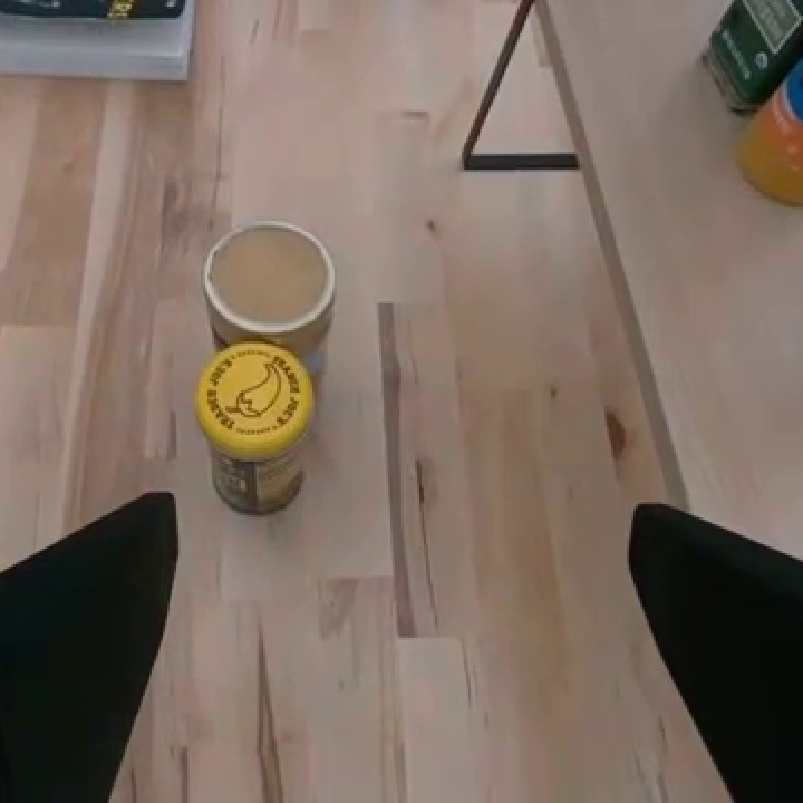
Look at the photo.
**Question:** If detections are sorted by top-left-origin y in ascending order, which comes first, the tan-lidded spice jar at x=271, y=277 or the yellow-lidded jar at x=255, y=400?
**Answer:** The tan-lidded spice jar.

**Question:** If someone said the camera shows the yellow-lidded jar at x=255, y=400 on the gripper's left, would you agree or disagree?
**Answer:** Agree.

